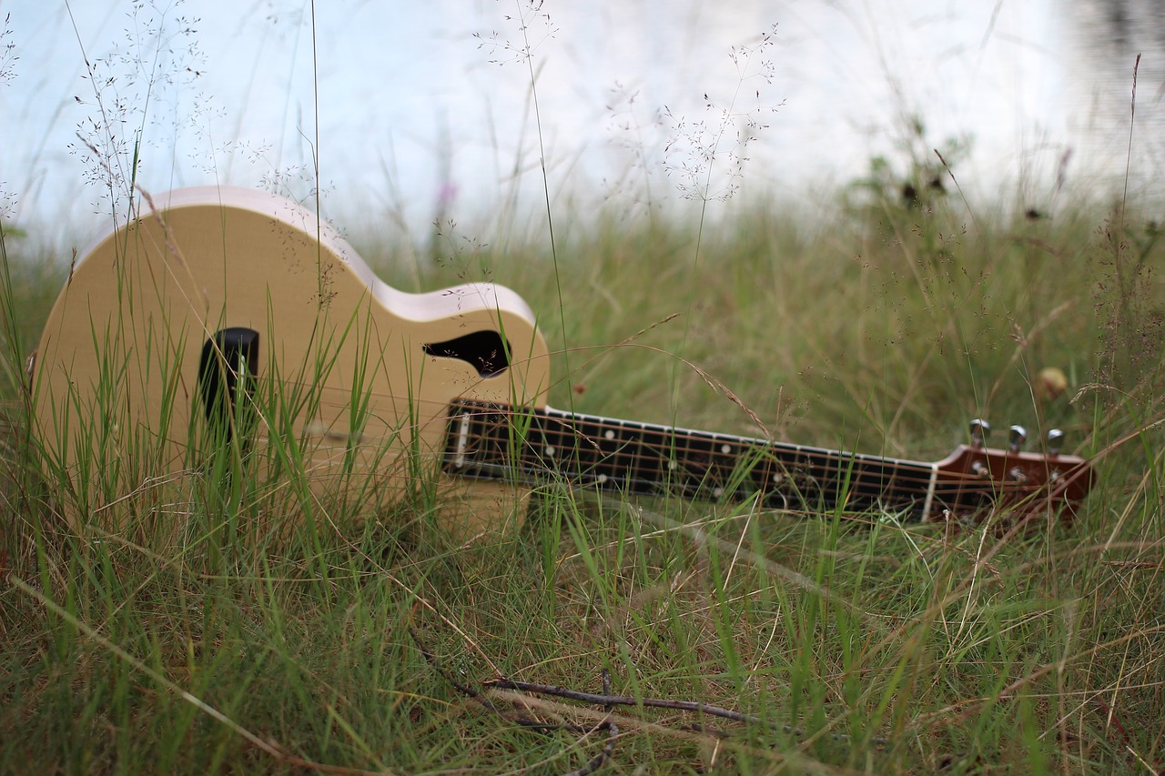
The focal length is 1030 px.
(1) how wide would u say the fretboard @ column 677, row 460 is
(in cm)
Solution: approx. 6.1 centimetres
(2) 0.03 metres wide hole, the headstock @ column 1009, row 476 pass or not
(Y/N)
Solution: N
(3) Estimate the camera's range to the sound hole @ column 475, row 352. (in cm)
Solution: approx. 101.4 centimetres
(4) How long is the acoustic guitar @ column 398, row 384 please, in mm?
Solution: approx. 953 millimetres
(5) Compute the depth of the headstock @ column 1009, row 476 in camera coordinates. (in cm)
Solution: approx. 101.9 centimetres
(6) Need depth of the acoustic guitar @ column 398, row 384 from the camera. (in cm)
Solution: approx. 97.1 centimetres
